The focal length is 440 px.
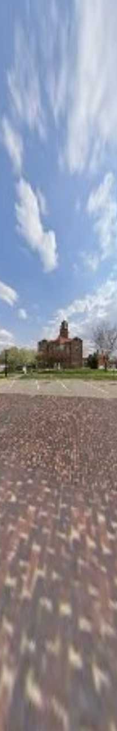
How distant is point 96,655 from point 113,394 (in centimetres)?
2095

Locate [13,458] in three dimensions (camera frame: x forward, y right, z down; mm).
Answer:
(7348, -752, 1666)

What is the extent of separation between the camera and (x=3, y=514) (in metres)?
4.70

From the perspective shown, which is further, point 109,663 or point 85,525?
point 85,525

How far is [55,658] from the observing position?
2.44 metres

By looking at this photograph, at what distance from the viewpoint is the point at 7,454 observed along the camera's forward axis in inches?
304

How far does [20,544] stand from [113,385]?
29.0 meters

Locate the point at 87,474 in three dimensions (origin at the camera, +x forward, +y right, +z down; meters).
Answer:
(6.42, 0.42, 1.68)

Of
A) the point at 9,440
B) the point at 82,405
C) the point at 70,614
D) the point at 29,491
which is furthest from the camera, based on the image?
the point at 82,405

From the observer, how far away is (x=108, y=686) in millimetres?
2233

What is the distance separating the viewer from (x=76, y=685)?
88.0 inches

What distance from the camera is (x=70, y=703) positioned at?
7.02 feet

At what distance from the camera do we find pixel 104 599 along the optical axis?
9.93 ft

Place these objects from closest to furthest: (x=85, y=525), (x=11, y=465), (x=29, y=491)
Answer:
(x=85, y=525) < (x=29, y=491) < (x=11, y=465)

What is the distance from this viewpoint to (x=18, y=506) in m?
4.92

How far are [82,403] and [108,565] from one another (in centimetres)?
1384

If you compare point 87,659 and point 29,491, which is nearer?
point 87,659

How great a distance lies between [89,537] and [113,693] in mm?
1912

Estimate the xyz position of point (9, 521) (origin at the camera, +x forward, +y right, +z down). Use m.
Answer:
(4.54, -0.51, 1.68)

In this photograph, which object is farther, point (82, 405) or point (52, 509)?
point (82, 405)

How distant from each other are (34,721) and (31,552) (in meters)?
1.76

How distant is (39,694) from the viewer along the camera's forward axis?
220 centimetres

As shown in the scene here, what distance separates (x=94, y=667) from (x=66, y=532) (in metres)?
1.86
